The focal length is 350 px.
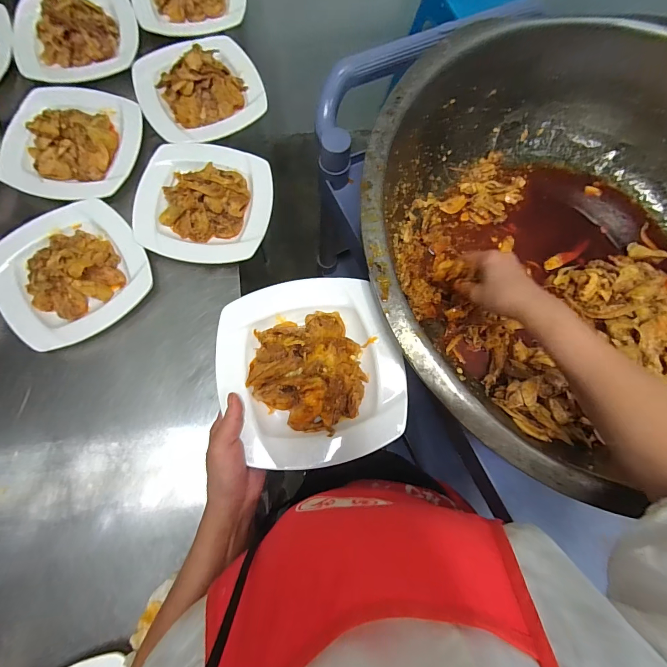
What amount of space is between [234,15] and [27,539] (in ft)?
2.886

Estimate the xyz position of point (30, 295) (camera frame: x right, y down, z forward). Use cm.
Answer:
(-43.0, -5.3, 50.1)

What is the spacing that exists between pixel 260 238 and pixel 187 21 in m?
0.436

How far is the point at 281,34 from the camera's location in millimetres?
1100

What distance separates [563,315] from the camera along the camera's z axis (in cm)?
35.2

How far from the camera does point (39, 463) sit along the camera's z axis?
0.467 m

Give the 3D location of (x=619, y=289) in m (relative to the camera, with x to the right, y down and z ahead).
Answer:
(0.408, -0.063, 0.504)

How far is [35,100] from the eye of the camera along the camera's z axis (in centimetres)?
53.3

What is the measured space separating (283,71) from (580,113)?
0.978 m

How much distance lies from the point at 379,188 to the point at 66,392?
501 millimetres

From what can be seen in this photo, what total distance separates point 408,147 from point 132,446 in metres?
0.551

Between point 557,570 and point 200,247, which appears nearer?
point 557,570

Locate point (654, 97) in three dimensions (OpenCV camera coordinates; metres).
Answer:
(0.463, -0.341, 0.510)

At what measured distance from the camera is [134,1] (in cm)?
59.7

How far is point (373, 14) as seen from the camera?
1096mm

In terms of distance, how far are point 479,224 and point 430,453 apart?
508 mm

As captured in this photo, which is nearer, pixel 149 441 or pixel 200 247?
pixel 149 441

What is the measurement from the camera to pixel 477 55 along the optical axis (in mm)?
457

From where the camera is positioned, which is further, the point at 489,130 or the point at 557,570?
the point at 489,130

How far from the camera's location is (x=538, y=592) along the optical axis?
20.3 cm

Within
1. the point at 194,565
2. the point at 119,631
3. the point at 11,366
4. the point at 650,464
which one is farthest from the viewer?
the point at 11,366

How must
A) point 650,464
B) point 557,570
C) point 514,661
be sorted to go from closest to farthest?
point 514,661 → point 557,570 → point 650,464

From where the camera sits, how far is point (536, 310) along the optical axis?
14.49 inches
